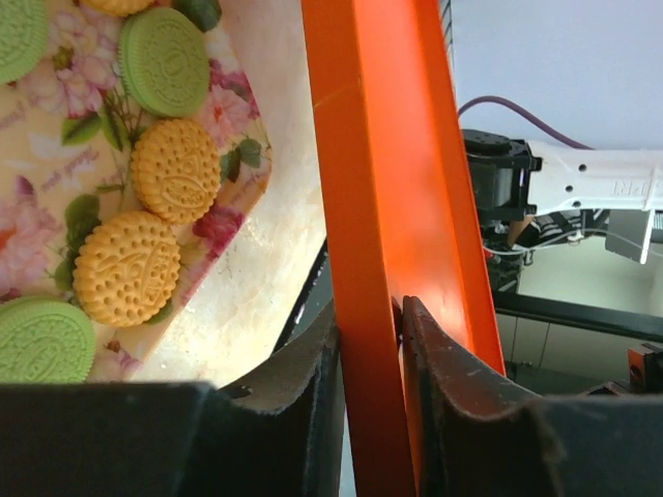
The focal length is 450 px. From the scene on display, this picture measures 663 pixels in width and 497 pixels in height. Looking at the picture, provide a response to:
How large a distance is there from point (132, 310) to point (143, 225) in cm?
3.6

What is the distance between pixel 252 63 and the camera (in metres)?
0.265

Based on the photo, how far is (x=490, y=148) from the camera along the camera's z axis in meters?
0.417

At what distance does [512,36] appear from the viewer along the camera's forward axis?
639 mm

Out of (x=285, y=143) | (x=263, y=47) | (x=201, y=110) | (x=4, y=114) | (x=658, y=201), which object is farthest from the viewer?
(x=658, y=201)

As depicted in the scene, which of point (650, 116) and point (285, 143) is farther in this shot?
point (650, 116)

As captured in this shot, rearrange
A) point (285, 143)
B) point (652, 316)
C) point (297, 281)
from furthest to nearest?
point (652, 316) → point (297, 281) → point (285, 143)

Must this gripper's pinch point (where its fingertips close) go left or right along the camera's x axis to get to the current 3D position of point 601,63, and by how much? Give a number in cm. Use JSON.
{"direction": "right", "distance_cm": 37.9}

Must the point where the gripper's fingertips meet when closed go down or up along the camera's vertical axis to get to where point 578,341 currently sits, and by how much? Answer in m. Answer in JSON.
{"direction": "down", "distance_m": 0.809}

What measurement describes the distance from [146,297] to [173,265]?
0.064 ft

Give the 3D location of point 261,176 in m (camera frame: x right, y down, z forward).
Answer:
(-0.040, -0.042, 0.266)

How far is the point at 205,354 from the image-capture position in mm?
267

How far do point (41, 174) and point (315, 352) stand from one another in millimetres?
126

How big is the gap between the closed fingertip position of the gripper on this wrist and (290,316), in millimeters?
212

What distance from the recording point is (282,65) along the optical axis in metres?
0.293

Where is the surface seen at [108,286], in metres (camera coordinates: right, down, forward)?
(-0.086, 0.015, 0.183)

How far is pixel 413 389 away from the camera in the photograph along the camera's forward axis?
0.371ft

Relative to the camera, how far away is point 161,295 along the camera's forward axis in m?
0.207

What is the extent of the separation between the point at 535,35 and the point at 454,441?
0.711 metres

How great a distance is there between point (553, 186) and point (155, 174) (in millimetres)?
352

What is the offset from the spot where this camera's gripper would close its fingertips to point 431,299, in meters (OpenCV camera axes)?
(0.028, 0.002, 0.038)

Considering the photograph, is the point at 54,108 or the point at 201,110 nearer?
the point at 54,108

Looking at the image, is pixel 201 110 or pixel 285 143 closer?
pixel 201 110

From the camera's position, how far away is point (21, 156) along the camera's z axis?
0.512ft

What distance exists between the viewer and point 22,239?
0.160 metres

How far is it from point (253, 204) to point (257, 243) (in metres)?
0.045

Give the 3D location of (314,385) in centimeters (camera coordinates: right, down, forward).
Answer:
(-0.3, 2.7, 8.7)
